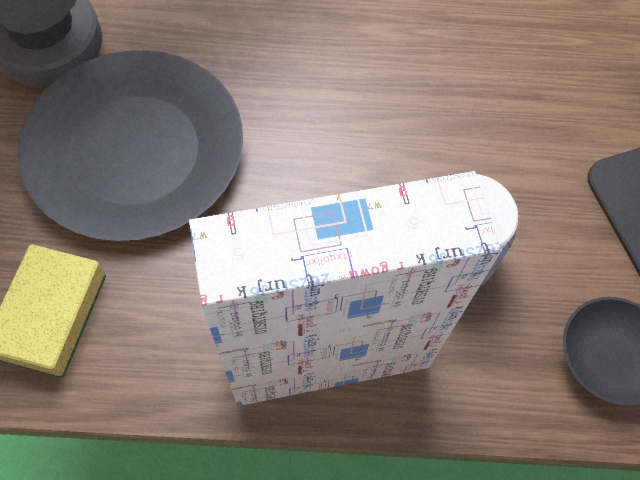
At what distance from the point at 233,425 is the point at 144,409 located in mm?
85

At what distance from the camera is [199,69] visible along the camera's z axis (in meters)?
0.830

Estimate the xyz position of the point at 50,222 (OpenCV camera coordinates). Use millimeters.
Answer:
(-282, -18, 771)

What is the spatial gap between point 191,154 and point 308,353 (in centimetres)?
31.7

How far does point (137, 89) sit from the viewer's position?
83.5 cm

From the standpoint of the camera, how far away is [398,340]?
0.602m

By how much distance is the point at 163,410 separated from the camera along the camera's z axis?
69.4cm

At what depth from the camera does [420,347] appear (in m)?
0.637

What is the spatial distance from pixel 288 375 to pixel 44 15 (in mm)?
453

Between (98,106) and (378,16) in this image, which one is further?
(378,16)

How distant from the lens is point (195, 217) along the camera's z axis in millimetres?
753

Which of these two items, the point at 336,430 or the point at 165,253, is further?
the point at 165,253

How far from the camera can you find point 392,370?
69.4 centimetres

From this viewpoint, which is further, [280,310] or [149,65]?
[149,65]

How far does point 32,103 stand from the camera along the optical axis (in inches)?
32.76

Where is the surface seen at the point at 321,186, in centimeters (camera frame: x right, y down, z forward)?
(0.2, -5.8, 79.8)

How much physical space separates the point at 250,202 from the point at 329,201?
0.327 metres
